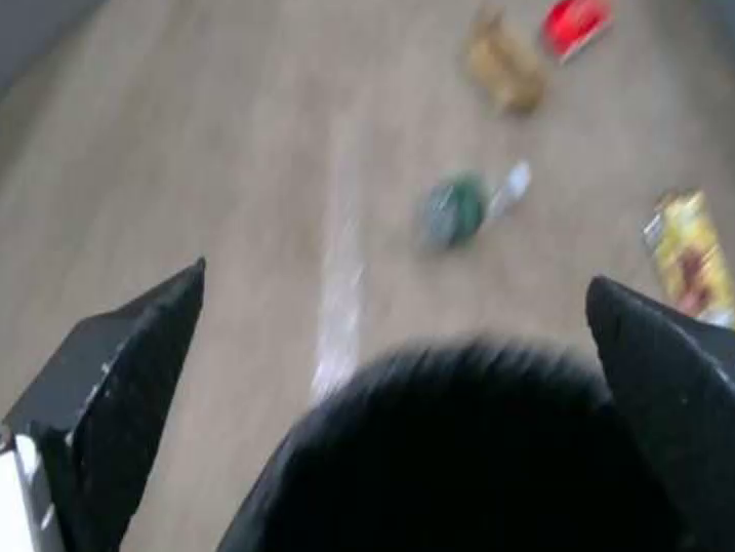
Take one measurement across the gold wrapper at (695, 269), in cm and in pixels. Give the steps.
Real size ≈ 9.5 cm
Edges: (661, 281), (724, 259)
Size in pixels = √((724 − 661)² + (281 − 259)²) = 67 px
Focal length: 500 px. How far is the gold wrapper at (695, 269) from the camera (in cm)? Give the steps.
Distance = focal length × real size ÷ size in pixels = 500 × 9.5 ÷ 67 = 70.9 cm
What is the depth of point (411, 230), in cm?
70.0
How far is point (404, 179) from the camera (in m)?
0.753
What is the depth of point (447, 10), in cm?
101.1
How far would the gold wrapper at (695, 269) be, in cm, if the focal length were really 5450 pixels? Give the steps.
Distance = focal length × real size ÷ size in pixels = 5450 × 9.5 ÷ 67 = 772.8 cm
